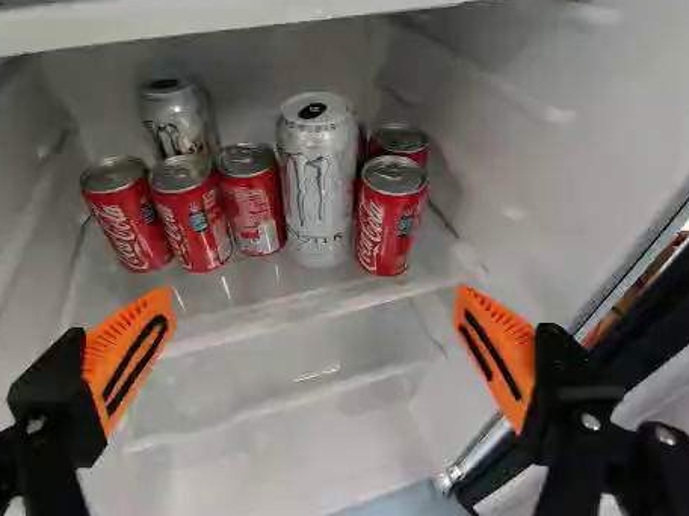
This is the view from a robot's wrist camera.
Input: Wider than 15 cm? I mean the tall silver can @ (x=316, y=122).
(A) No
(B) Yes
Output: A
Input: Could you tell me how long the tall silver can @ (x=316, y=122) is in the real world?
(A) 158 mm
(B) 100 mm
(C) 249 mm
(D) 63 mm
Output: A
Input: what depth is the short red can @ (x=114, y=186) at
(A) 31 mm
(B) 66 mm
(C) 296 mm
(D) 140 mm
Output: C
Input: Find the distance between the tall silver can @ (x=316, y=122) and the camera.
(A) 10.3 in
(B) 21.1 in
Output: A
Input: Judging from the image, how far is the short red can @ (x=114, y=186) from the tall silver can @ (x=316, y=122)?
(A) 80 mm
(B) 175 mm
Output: B
